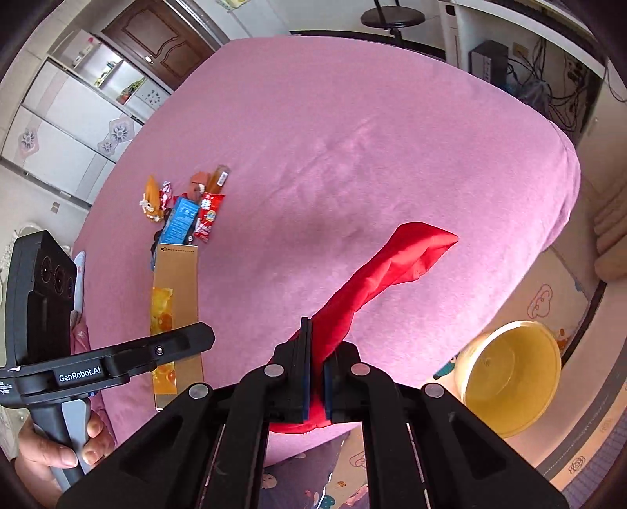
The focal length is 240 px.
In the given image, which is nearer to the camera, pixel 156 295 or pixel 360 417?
pixel 360 417

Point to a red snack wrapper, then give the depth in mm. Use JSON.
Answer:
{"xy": [208, 219], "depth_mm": 450}

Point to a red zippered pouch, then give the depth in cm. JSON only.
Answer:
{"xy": [376, 274], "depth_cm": 11.0}

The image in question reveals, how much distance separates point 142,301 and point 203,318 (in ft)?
0.974

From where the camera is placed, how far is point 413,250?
113 mm

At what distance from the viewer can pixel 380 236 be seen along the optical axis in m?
0.304

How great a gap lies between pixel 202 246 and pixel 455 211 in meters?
0.456

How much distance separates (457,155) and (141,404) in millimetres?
901

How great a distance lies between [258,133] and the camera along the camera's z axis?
0.489 metres

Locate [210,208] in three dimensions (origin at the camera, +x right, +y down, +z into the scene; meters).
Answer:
(-0.209, -0.112, 0.453)

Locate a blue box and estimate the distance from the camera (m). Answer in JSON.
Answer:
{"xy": [180, 219], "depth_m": 0.440}

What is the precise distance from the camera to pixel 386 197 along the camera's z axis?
31.3 cm

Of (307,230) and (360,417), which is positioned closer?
(360,417)

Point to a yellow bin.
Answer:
(510, 376)

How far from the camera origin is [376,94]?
376 millimetres

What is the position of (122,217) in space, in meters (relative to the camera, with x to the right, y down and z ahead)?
(-0.798, -0.194, 0.768)

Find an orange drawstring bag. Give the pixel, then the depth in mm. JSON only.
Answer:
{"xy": [151, 200], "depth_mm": 534}

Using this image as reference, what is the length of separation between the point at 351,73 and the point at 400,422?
0.615 metres

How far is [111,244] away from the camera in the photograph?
77.3 cm

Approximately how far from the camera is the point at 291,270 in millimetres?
353

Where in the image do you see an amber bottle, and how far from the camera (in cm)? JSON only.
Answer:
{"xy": [218, 180], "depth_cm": 47.1}

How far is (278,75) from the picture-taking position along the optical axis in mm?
547

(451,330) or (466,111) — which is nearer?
(451,330)
